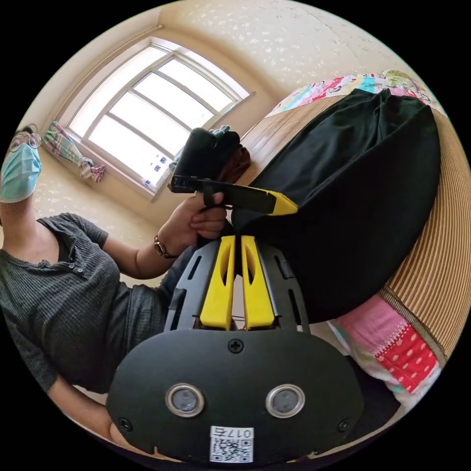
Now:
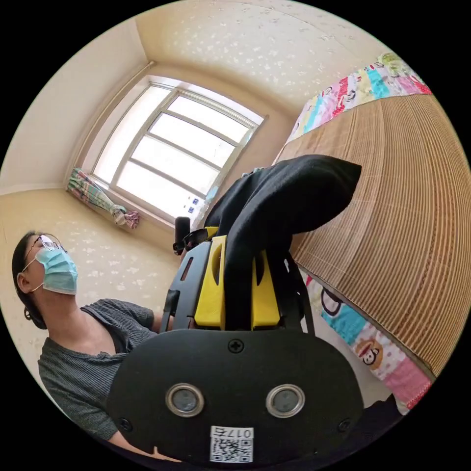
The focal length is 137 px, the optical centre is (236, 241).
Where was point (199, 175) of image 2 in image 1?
[172, 136]
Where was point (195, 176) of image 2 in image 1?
[167, 136]
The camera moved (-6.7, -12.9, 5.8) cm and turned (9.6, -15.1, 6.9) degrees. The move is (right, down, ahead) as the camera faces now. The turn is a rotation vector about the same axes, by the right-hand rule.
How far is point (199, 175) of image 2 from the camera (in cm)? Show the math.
In image 1: (172, 136)
Lens distortion: too large to triangulate
Estimated depth ≈ 158.2 cm
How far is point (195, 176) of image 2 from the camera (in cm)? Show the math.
In image 1: (167, 136)
Lens distortion: too large to triangulate
Estimated depth ≈ 157.7 cm
